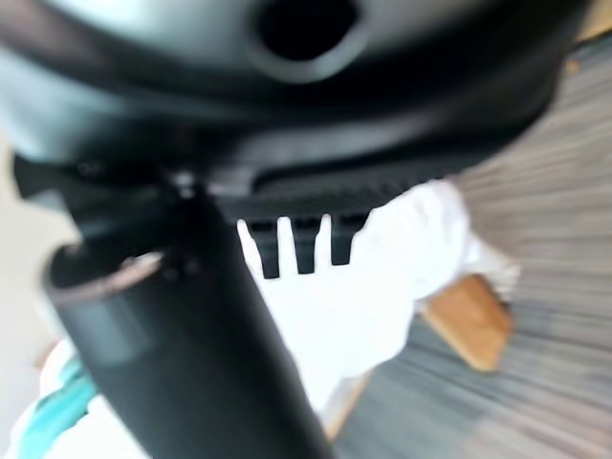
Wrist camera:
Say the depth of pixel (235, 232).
0.086 metres
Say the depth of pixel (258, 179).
0.072 metres
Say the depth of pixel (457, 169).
0.074 metres
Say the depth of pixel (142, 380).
0.071 metres
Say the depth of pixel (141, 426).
0.077 metres
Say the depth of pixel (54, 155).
0.062 metres
